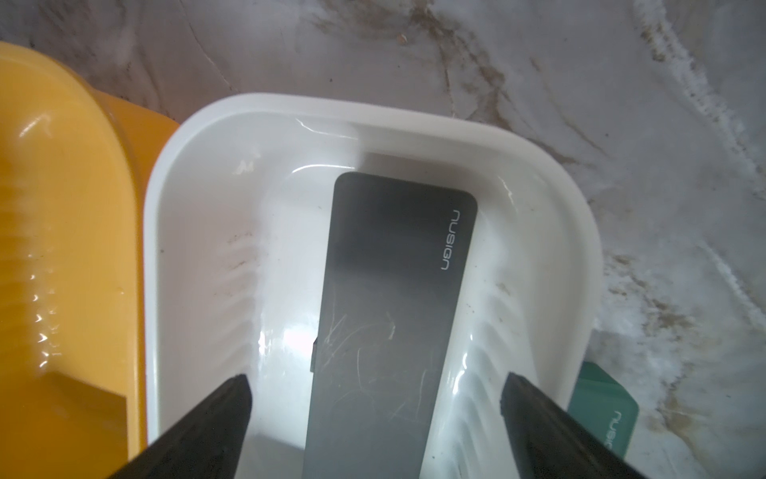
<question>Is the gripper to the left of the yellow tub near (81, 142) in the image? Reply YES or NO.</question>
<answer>NO.</answer>
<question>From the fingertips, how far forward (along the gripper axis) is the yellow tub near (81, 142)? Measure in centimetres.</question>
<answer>Roughly 11.0 centimetres.</answer>
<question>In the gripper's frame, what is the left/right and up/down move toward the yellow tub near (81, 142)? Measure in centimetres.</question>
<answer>Left 18.6 centimetres and up 6.3 centimetres.</answer>
